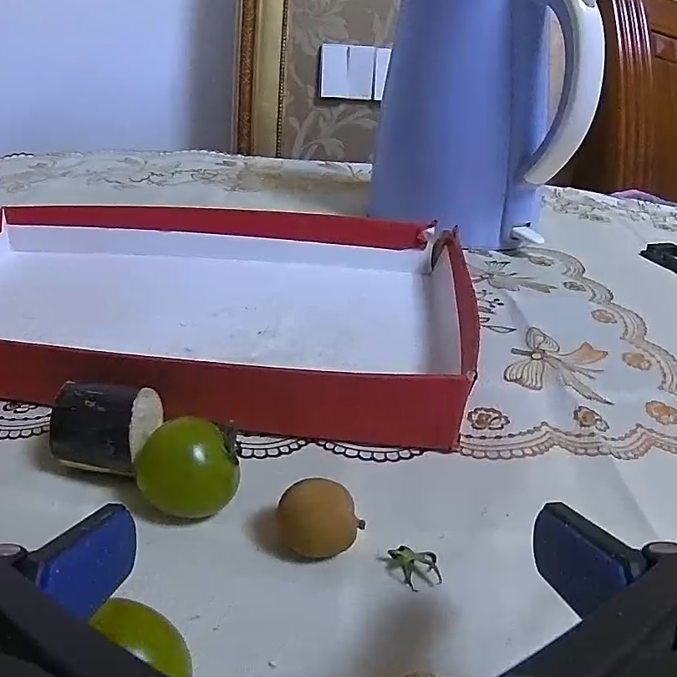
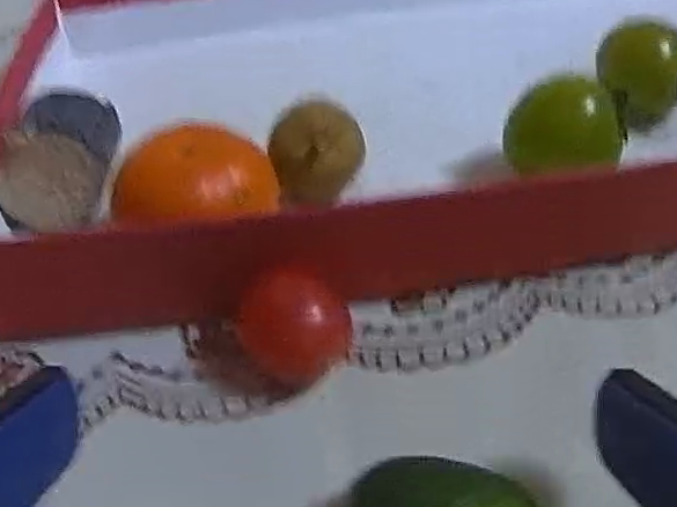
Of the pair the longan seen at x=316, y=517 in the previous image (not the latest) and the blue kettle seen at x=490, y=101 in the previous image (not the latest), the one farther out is the blue kettle.
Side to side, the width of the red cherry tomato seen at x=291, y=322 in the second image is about 2.6 cm.
